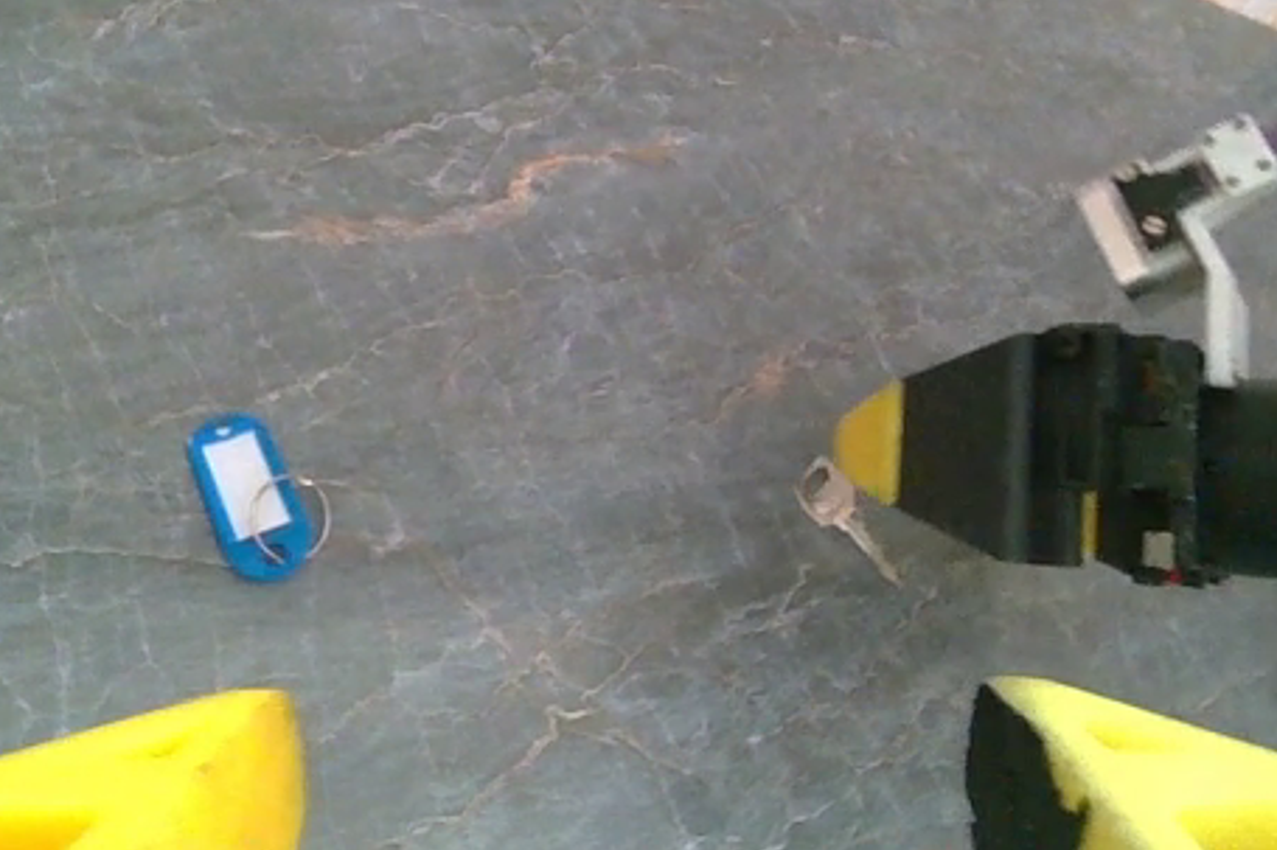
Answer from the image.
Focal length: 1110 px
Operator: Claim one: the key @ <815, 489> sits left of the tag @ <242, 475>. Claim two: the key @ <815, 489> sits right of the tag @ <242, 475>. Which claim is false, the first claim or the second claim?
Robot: the first claim
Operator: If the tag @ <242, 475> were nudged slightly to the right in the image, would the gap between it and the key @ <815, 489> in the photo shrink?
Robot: yes
